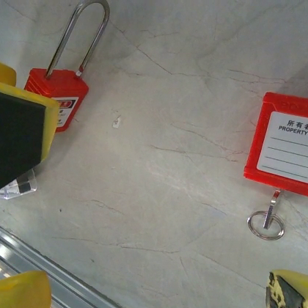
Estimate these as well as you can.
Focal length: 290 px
Relative to my fingertips, how far to the side is the small silver key at (273,203) (cm)? Return JSON. Use signs: + is right. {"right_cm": 6.1}
In the wrist camera, up or down from the end effector centerline, how far is the labelled red padlock at (297,143) (cm)? Return JSON. Use signs: + is up. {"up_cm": 2.6}
Approach-axis distance from fingertips to the small silver key at (273,203), please. Answer in cm. Return JSON. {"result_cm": 6.0}
Quick one: is the labelled red padlock at (297,143) leftward of the tool tip? Return JSON. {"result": false}
From the fingertips, how far forward (along the gripper axis) is the labelled red padlock at (297,143) (cm)? Return JSON. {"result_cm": 6.2}
